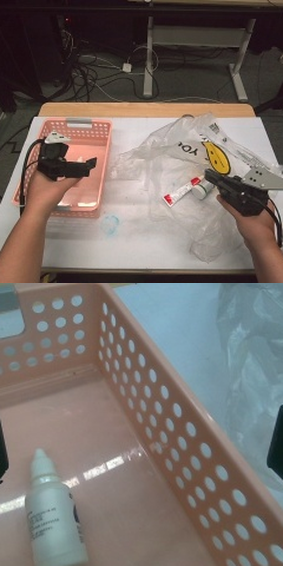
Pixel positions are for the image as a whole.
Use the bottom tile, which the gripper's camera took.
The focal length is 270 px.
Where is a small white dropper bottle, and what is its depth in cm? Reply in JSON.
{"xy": [54, 525], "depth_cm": 15.6}
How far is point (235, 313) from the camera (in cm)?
32.1
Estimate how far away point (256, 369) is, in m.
0.28
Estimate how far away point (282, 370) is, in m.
0.28
